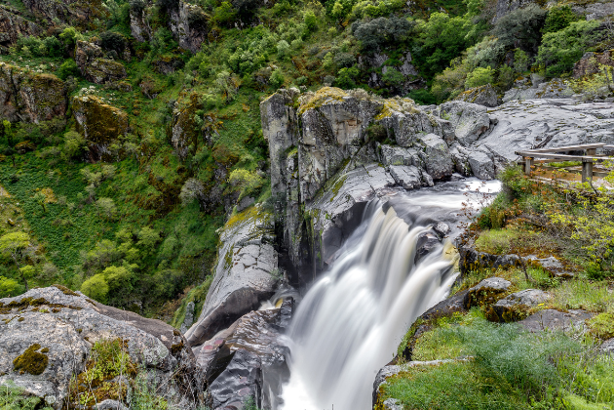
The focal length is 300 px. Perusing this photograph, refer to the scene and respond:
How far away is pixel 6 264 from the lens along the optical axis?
31305 millimetres

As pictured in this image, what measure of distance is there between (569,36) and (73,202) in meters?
53.6

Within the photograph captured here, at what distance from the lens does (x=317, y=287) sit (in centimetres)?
1507

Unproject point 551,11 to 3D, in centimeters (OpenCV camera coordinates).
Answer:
(1945, -1546, 2403)

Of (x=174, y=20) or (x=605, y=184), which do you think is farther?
(x=174, y=20)

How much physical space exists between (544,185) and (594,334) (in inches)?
244

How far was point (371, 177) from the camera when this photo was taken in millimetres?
17068

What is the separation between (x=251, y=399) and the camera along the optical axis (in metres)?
9.86

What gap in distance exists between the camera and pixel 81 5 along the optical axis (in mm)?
52373

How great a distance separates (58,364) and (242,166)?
90.2ft

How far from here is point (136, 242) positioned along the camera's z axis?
33.7 m

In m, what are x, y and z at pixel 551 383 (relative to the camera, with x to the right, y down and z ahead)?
(2.52, 1.84, 3.14)

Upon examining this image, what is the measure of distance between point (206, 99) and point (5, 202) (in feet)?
91.6

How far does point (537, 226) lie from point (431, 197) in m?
6.22

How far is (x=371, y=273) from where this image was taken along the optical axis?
12.9 metres

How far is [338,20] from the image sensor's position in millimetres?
43708

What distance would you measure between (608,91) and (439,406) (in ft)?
80.9

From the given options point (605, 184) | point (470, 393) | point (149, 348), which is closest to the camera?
point (470, 393)

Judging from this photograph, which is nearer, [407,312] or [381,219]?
[407,312]

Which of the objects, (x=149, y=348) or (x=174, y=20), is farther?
(x=174, y=20)

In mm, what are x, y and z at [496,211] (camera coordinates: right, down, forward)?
(5808, 187, 9235)

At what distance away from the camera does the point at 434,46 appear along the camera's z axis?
35856 millimetres

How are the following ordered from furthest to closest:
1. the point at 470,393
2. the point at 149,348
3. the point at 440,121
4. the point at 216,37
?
the point at 216,37
the point at 440,121
the point at 149,348
the point at 470,393
